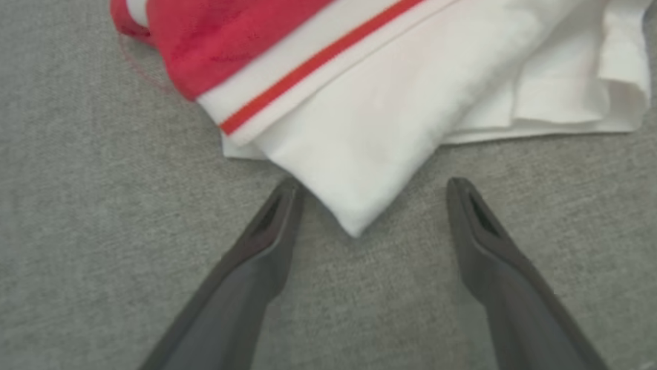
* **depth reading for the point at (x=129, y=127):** 12 cm
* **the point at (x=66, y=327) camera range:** 10 cm
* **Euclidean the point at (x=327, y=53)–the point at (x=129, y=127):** 7 cm
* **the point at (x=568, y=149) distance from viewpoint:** 10 cm
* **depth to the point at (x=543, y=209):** 10 cm
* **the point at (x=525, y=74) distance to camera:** 10 cm
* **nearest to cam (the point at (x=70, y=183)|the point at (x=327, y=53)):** the point at (x=327, y=53)
